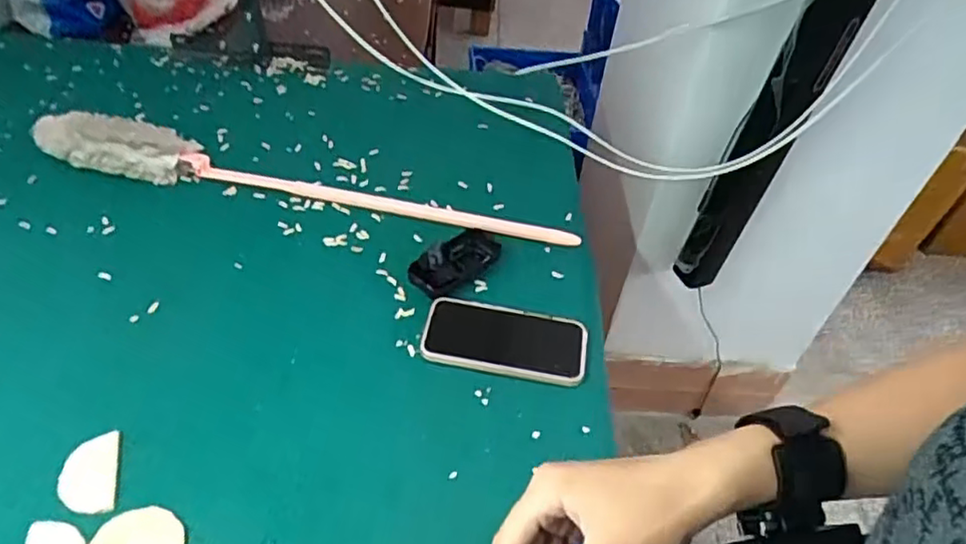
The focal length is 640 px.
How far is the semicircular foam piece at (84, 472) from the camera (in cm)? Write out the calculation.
Opposite edges: (96, 436), (95, 514)
Physical size across the view ~ 6.4 cm
Apparent size = sqrt((96 - 95)**2 + (514 - 436)**2) = 78 px
Depth = focal length * physical size / apparent size = 640 * 6.4 / 78 = 52.5 cm
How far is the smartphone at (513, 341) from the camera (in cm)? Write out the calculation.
Opposite edges: (424, 326), (586, 356)
Physical size across the view ~ 16.8 cm
Apparent size = sqrt((586 - 424)**2 + (356 - 326)**2) = 165 px
Depth = focal length * physical size / apparent size = 640 * 16.8 / 165 = 65.2 cm
